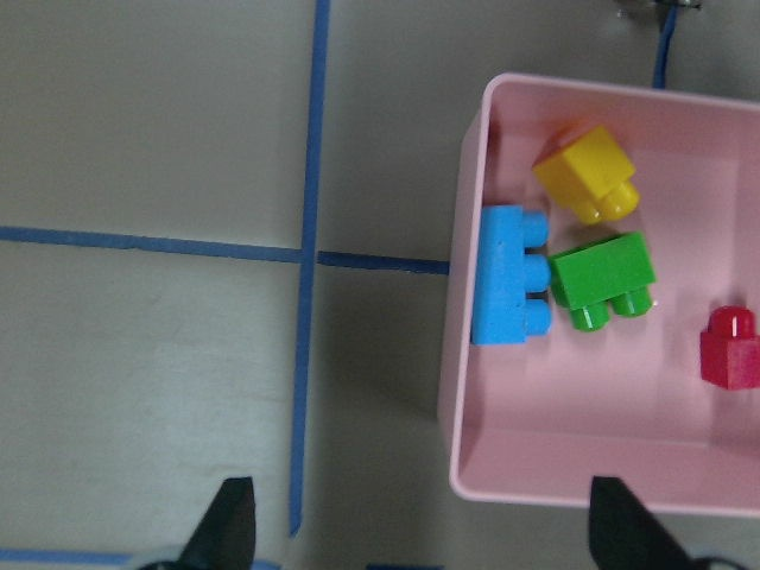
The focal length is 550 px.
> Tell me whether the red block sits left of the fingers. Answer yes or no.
no
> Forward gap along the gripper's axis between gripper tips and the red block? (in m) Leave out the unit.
0.231
